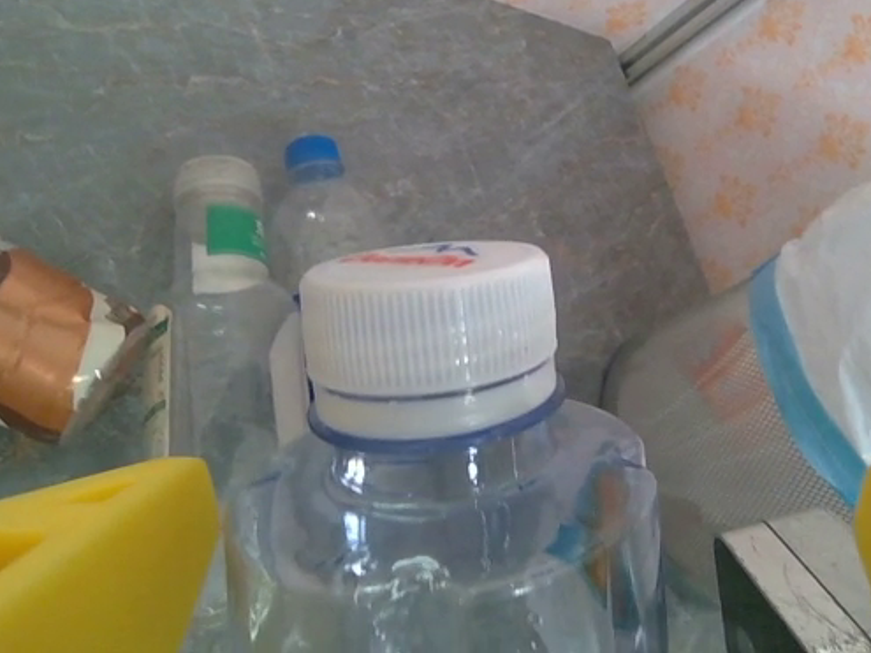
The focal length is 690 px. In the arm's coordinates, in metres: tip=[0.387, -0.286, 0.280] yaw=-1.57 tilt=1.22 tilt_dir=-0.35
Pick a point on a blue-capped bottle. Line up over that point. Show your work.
Blue-capped bottle: pixel (326, 220)
Spot straight below the gripper: (54, 645)
Error right in the image ≈ 0.046 m
Error up in the image ≈ 0.190 m
Image right, in the arm's axes = (cos(yaw), sin(yaw)) = (cos(-1.57), sin(-1.57)) = (0.001, -1.000)
Image up, in the arm's axes = (-sin(yaw), cos(yaw)) = (1.000, 0.001)
Move = error right · image right + error up · image up = 0.046 · (0.001, -1.000) + 0.190 · (1.000, 0.001) = (0.190, -0.046) m
Goal = tip + move = (0.387, -0.286) + (0.190, -0.046) = (0.577, -0.332) m
Distance to move = √(0.190² + (-0.046)²) = 0.195 m
Lined up before moving (within 0.02 m)? 0.195 ≥ 0.02, so no
